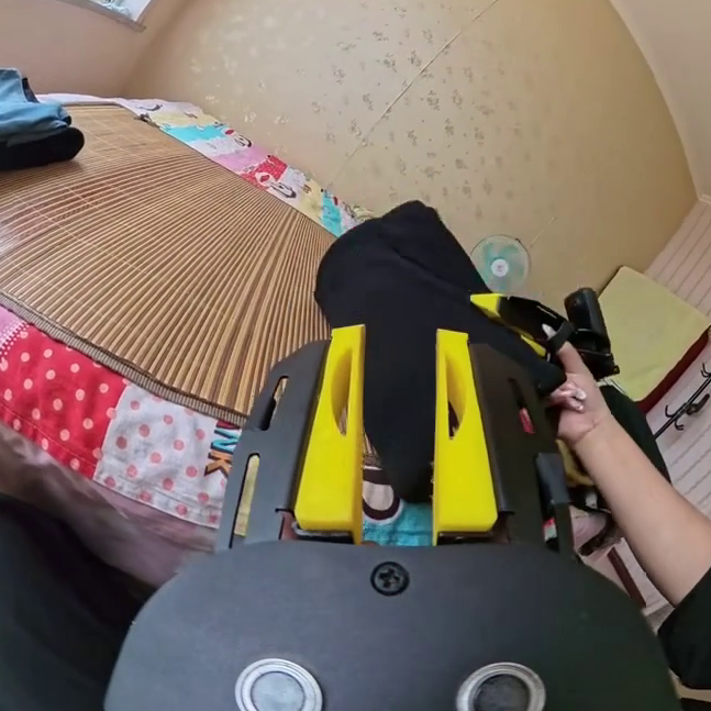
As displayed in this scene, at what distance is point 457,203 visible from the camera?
63.55 inches

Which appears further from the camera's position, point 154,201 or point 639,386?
point 639,386

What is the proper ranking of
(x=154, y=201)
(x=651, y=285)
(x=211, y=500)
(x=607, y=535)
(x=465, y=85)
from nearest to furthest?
(x=211, y=500) → (x=154, y=201) → (x=607, y=535) → (x=465, y=85) → (x=651, y=285)

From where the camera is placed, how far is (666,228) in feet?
5.378

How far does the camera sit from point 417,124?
135.2 cm

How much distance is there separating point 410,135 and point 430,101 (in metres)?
0.226

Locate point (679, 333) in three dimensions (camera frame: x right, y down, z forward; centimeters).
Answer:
(216.2, -11.3, 133.0)

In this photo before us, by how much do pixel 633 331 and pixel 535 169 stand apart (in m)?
1.366

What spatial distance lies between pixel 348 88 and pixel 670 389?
282.5 centimetres

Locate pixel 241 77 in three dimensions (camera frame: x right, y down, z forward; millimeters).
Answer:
(-661, -1402, 1161)

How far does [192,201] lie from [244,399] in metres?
0.461

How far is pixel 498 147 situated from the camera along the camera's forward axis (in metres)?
1.409

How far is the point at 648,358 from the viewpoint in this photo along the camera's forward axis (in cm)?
149.8

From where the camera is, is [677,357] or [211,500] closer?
[211,500]

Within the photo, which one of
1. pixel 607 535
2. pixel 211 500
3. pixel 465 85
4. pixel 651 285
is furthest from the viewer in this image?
pixel 651 285

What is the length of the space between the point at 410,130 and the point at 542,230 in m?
1.093

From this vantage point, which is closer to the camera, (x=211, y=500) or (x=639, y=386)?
(x=211, y=500)

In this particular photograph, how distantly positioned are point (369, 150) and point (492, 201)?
2.632 ft

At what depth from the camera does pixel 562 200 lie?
158.2 cm

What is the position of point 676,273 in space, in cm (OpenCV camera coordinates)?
(268.4, -67.1, 162.5)

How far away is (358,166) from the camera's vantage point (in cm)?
148.5

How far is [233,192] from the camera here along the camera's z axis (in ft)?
2.289

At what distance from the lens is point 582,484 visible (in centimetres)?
48.7
